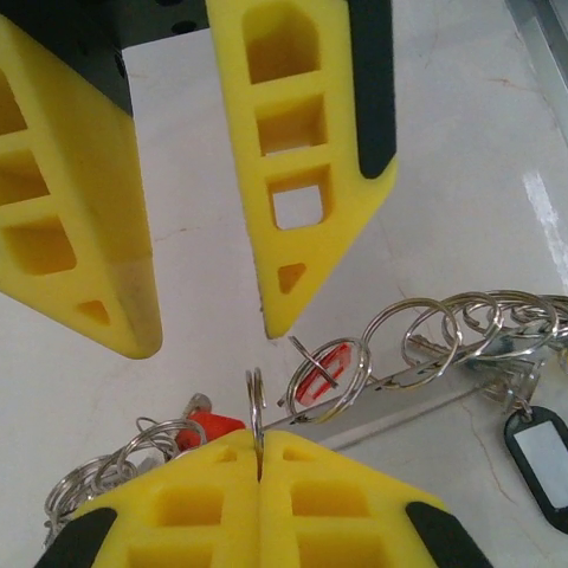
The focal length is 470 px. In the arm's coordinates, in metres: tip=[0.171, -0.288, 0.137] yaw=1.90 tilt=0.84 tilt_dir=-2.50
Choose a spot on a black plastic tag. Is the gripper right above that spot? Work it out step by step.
Black plastic tag: pixel (563, 484)
Spot straight below the gripper: (357, 451)
Gap right in the picture ≈ 0.077 m
Gap up in the picture ≈ -0.013 m
Picture right, in the arm's axes = (cos(yaw), sin(yaw)) = (cos(1.90), sin(1.90)) = (-0.323, 0.946)
Picture up, in the arm's axes = (-sin(yaw), cos(yaw)) = (-0.946, -0.323)
Move = gap right * picture right + gap up * picture up = 0.077 * (-0.323, 0.946) + (-0.013) * (-0.946, -0.323) = (-0.013, 0.077) m
Target = tip + move = (0.171, -0.288) + (-0.013, 0.077) = (0.158, -0.211) m
Distance to move = sqrt((-0.013)^2 + 0.077^2) = 0.078 m
Lined up (within 0.02 m)? 0.078 >= 0.02, so no
